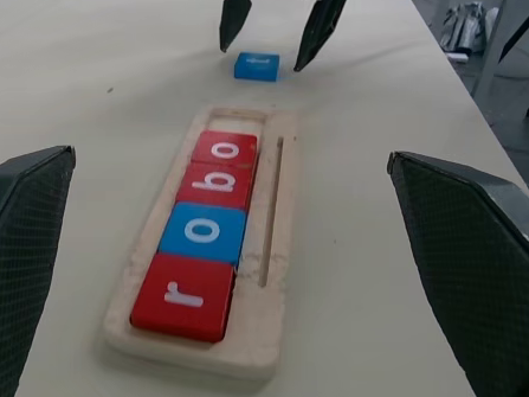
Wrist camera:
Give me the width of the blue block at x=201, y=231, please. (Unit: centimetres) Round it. 3
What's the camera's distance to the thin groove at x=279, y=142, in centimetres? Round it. 27
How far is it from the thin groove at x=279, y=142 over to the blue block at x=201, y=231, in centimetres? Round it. 9
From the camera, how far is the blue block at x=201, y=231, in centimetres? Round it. 20
